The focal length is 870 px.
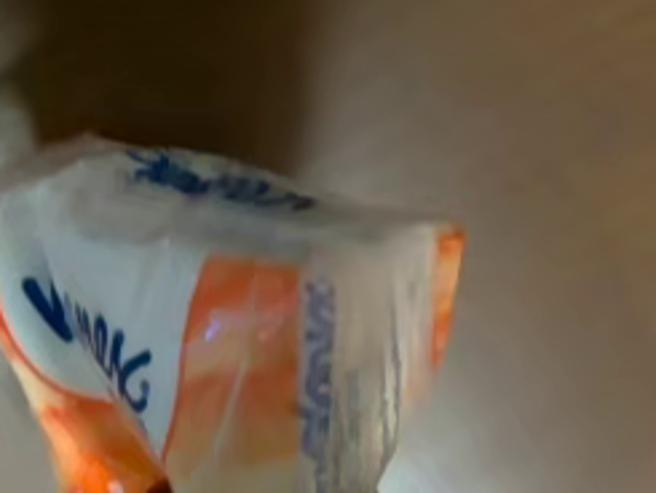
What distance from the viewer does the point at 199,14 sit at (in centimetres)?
10.2

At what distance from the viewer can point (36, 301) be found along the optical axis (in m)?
0.083

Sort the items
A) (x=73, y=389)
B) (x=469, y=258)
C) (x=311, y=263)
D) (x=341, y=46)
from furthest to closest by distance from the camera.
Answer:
(x=469, y=258) > (x=341, y=46) > (x=73, y=389) > (x=311, y=263)

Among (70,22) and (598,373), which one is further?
(598,373)

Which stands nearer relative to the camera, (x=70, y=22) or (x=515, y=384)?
(x=70, y=22)

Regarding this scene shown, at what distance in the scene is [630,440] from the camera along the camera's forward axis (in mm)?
158

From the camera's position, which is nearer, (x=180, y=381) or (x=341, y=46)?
(x=180, y=381)

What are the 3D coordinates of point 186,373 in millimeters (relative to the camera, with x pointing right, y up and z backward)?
(-11, -10, -69)

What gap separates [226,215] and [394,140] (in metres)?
0.044

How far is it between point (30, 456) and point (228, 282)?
0.083 metres

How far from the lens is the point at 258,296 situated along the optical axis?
0.066 metres

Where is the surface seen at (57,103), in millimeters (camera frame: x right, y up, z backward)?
(-33, 18, -104)

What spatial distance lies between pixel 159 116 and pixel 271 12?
19mm

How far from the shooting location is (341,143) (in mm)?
115

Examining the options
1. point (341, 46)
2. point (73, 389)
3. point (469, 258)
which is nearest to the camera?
point (73, 389)

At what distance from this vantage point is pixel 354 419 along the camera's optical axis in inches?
2.90

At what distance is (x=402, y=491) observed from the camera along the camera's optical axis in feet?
0.506

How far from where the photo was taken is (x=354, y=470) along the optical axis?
0.075 meters

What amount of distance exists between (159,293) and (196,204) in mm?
13

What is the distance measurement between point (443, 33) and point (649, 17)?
0.089ft

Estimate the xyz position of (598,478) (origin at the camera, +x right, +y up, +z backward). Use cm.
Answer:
(4.8, -4.2, -16.3)

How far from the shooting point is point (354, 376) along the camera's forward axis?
7.3cm
